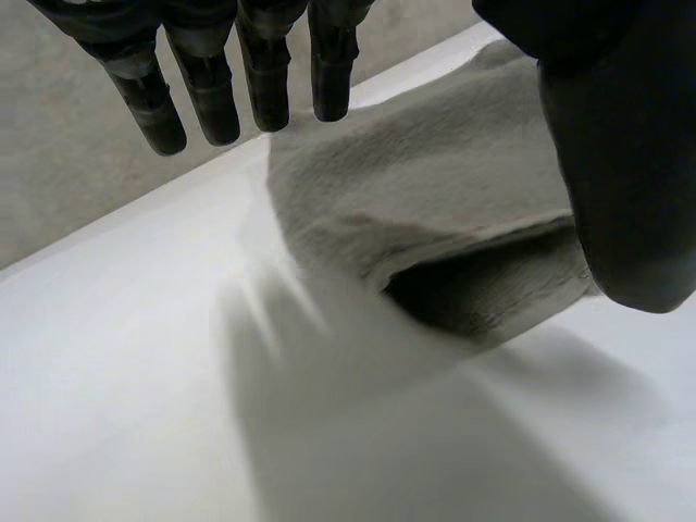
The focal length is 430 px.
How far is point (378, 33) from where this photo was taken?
0.700 metres

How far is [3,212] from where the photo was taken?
592mm

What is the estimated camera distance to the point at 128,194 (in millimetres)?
644

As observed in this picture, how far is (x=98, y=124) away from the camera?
1.960 feet

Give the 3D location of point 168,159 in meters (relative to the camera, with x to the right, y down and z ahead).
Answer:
(-0.276, -0.161, 0.647)

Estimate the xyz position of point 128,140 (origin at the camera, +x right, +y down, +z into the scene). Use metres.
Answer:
(-0.321, -0.181, 0.619)

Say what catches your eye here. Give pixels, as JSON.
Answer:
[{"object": "towel", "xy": [435, 185]}]

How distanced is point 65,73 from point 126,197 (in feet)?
0.582

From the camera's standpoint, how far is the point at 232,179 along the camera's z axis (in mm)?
513

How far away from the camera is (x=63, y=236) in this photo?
2.061 feet

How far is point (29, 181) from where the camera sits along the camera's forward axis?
590 mm

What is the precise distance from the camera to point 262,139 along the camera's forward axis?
638mm

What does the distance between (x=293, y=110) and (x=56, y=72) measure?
0.325 meters

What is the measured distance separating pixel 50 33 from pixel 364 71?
0.444 m

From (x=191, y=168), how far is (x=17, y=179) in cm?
22.9
